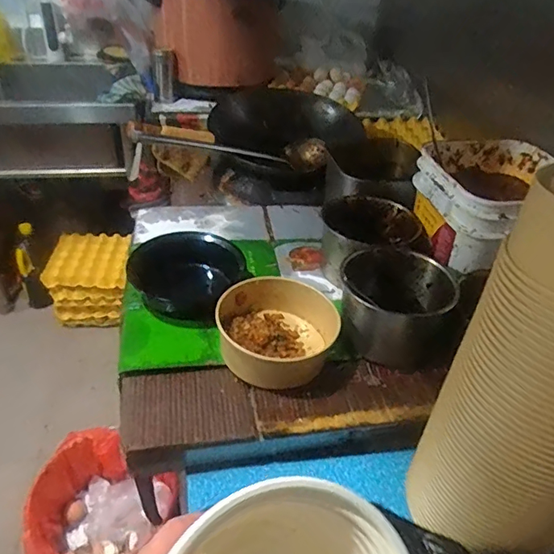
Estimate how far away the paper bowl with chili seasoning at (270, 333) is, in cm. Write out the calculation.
Endpoints: (215, 323), (341, 323)
Actual size: about 16.8 cm
Size in the image = 341 - 215 = 126 px
Focal length: about 510 px
Distance = focal length * actual size / size in the image = 510 * 16.8 / 126 = 68.0 cm
